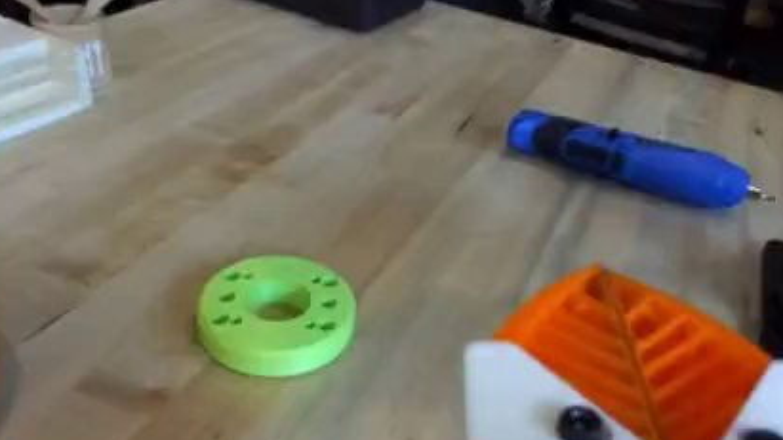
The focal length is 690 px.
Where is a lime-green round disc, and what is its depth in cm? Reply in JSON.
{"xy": [277, 301], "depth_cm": 41.9}
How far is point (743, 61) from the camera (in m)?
1.445
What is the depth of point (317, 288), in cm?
41.1
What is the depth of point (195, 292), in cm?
42.7
